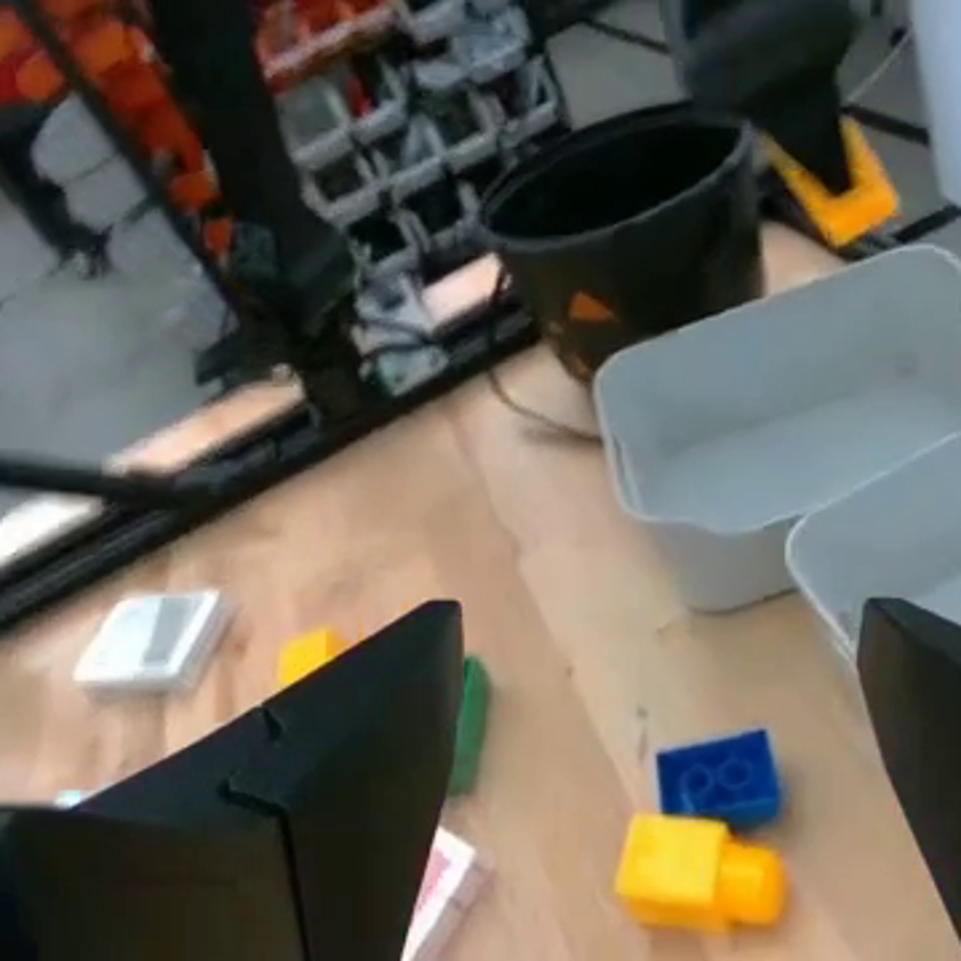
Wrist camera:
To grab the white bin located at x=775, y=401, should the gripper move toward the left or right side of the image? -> Right.
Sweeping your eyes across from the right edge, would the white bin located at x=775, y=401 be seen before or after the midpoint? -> Before.
